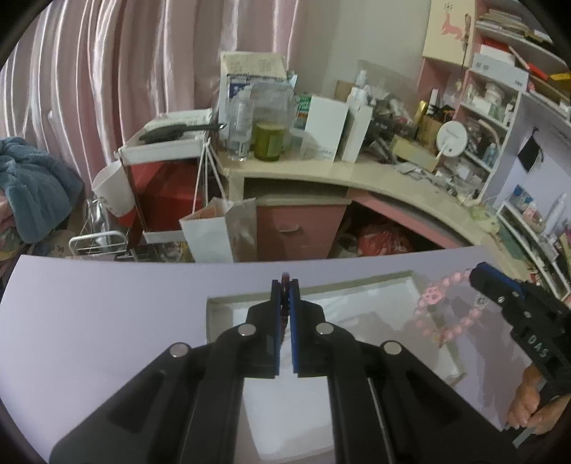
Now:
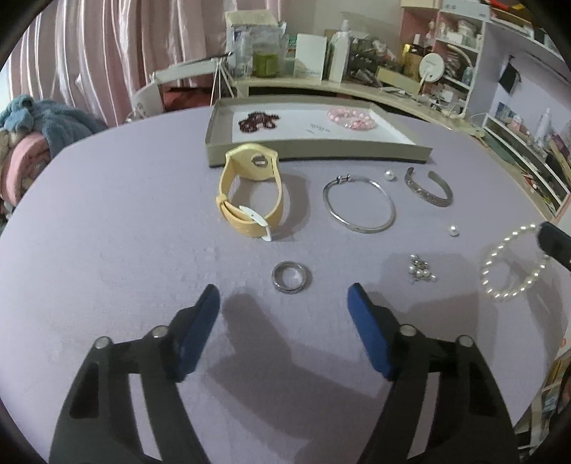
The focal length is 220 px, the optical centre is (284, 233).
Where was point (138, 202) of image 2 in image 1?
out of view
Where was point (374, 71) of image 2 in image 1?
[388, 141]
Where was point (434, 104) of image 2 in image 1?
[450, 185]
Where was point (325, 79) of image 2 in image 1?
[337, 159]
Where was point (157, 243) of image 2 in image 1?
out of view
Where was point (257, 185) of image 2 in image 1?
out of view
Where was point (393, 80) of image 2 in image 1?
[409, 155]
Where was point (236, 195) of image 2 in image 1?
out of view
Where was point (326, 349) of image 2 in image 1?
out of view
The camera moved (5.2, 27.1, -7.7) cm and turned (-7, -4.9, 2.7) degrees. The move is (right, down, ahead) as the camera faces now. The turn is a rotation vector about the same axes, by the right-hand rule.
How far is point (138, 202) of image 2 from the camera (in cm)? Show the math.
In image 1: out of view, so can't triangulate
Estimated depth: about 18.1 cm
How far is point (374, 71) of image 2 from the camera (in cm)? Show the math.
In image 1: (388, 141)
Lens distortion: too large to triangulate
Estimated depth: about 78.2 cm
